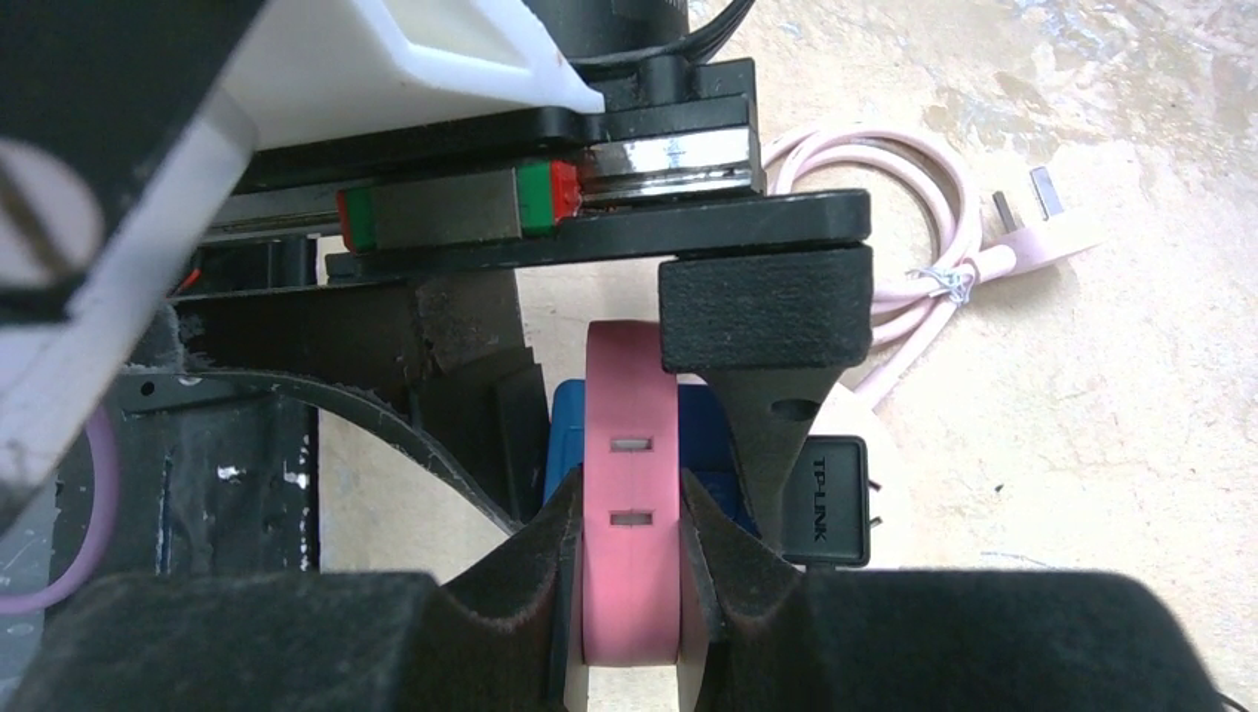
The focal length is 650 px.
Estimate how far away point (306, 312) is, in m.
0.109
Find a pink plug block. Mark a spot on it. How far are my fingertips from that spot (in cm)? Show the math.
Where the fingertips would meet: pixel (632, 479), depth ≈ 14.8 cm
Pink plug block: pixel (631, 564), depth ≈ 8.5 cm
Forward = object depth - fingertip depth = 8.5 - 14.8 = -6.3 cm
Right of the fingertips ≈ 0.1 cm
Down from the fingertips ≈ 0.0 cm
Distance = sqrt(forward^2 + right^2 + down^2) = sqrt((-6.3)^2 + 0.1^2 + 0.0^2) = 6.3 cm
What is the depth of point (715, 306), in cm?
6.7
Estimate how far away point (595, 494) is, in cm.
10.9
